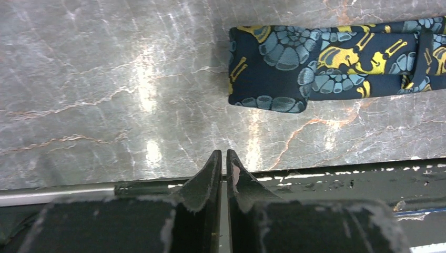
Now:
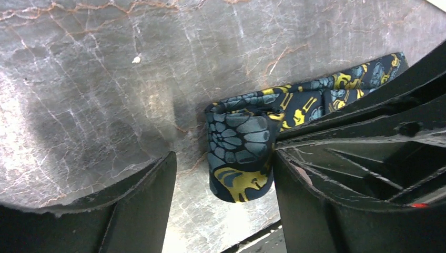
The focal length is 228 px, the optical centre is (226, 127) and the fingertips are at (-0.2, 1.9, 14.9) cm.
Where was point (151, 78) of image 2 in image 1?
out of view
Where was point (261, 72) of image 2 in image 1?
[341, 1]
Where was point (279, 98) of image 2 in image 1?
[356, 36]
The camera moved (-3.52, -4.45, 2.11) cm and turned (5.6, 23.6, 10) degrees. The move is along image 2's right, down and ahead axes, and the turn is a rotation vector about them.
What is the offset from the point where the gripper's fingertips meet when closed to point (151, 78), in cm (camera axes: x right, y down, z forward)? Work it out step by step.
Same point in image 1: out of view, so can't triangulate
Depth ≈ 13.9 cm
Right of the camera = (x - centre x) · depth / focal length = (151 - 226) · 13.9 / 228 = -4.6 cm
Down from the camera = (y - centre y) · depth / focal length = (78 - 127) · 13.9 / 228 = -3.0 cm
From the fingertips = (right, down, depth) - fingertips = (-4.6, -3.0, 13.9) - (-0.2, 1.9, 14.9) = (-4.4, -4.9, -1.0) cm
Between the fingers? no
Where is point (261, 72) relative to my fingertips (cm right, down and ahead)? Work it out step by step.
Same point in image 1: (341, 1)
Lens distortion: small
Without the rotation = (341, 1) rotated by (-5.6, -23.6, -10) degrees = (218, 30)
Shift in x = 218 - 261 = -43 px
Pixels from centre = 218 - 226 = -8 px
Depth = (focal length · move right - pixels from centre · move ahead) / shift = (228 · (-3.52) - (-8) · 2.11) / (-43) = (-802.56 - (-16.88)) / (-43) = -785.68 / (-43) = 18.3 cm
Right of the camera = (x - centre x) · depth / focal length = (261 - 226) · 18.3 / 228 = 2.8 cm
Down from the camera = (y - centre y) · depth / focal length = (72 - 127) · 18.3 / 228 = -4.4 cm
From the fingertips = (right, down, depth) - fingertips = (2.8, -4.4, 18.3) - (-0.2, 1.9, 14.9) = (3.0, -6.3, 3.4) cm
Between the fingers? no
